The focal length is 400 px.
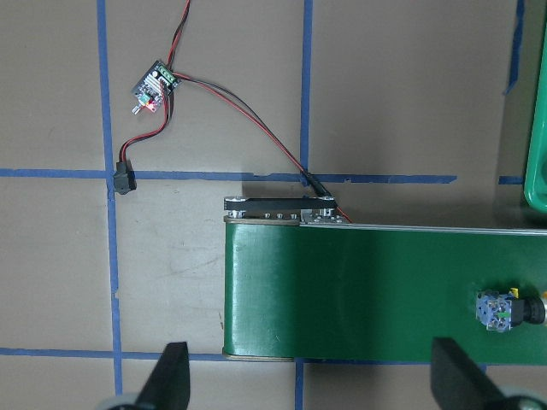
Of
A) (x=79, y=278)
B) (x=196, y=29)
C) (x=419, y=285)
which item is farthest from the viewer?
(x=79, y=278)

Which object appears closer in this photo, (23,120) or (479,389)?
(479,389)

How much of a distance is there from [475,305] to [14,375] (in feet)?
1.942

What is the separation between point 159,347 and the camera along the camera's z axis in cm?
52.2

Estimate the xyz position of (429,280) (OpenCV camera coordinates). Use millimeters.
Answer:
(166, 80, 429)

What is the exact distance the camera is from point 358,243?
423 mm

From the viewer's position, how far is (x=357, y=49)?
46.2 centimetres

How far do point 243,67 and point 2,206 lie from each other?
34.7 cm

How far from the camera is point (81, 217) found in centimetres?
49.7

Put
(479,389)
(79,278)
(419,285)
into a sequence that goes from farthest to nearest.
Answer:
(79,278) > (419,285) > (479,389)

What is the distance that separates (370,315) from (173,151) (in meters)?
0.299

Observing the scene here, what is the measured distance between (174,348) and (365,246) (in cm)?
31.3

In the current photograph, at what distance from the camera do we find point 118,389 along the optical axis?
0.532 m

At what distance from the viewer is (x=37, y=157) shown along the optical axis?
48.6cm

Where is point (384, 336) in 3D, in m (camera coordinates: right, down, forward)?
(0.120, 0.143, 0.438)

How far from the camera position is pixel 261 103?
47.2 centimetres

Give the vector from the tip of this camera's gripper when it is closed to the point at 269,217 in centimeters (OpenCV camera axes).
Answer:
(-1.9, -4.6, 26.9)

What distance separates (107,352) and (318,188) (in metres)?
0.352

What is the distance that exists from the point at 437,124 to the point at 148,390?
45.4cm

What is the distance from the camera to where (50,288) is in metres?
0.512

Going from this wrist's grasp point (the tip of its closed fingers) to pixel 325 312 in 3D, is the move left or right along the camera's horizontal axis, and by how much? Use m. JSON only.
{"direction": "right", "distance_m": 0.042}

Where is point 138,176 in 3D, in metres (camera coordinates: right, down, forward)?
(-0.169, -0.037, 0.487)

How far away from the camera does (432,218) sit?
1.611 feet

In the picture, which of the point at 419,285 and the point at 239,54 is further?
the point at 239,54

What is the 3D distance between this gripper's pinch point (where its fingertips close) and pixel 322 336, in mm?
293

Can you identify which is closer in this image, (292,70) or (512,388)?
(292,70)

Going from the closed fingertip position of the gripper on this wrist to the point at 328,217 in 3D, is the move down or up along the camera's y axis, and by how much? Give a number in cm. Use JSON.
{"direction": "up", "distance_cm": 4.5}
